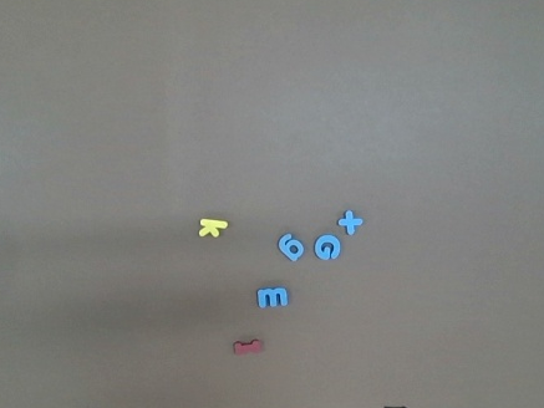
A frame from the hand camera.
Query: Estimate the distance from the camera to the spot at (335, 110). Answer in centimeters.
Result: About 59.0 centimetres
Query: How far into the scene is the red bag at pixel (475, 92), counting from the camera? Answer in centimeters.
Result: Not in this picture
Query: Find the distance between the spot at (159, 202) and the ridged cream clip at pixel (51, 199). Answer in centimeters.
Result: Ridged cream clip not found
